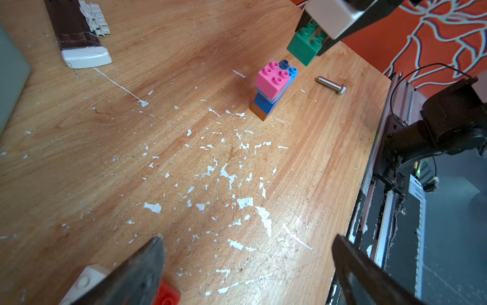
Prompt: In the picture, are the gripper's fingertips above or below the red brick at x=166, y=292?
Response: Above

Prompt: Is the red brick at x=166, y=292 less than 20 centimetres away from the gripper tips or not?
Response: Yep

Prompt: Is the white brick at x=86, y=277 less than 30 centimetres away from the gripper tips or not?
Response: Yep

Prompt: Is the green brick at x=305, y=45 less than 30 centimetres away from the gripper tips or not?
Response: Yep

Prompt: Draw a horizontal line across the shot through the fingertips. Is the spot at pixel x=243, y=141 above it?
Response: Yep

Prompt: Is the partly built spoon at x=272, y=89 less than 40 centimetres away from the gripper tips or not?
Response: Yep

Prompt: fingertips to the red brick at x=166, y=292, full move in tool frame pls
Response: Left 7.3 centimetres, down 9.2 centimetres, forward 2.0 centimetres

